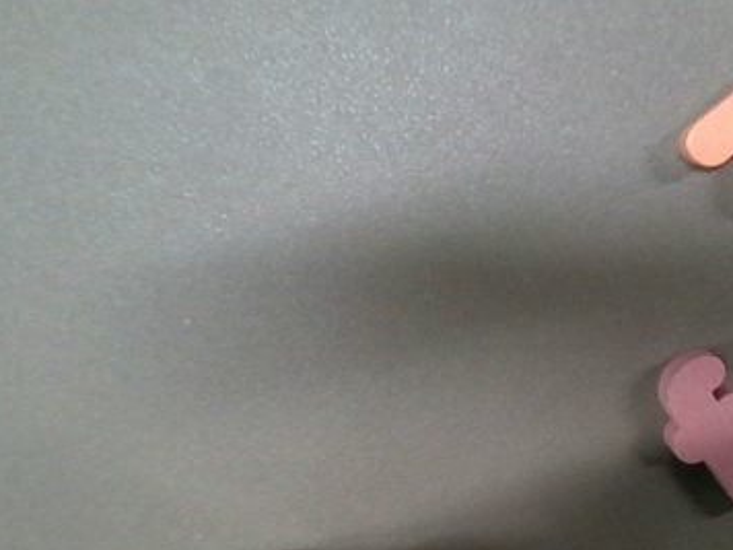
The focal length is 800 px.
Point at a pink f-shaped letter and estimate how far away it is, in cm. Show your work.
Pixel: (721, 437)
Edges: (689, 353), (732, 501)
Size in the image = sqrt((732 - 689)^2 + (501 - 353)^2) = 154 px
True size: about 3.0 cm
Depth = focal length * true size / size in the image = 800 * 3.0 / 154 = 15.6 cm
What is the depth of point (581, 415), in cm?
15.4
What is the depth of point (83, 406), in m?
0.154
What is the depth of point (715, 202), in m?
0.149
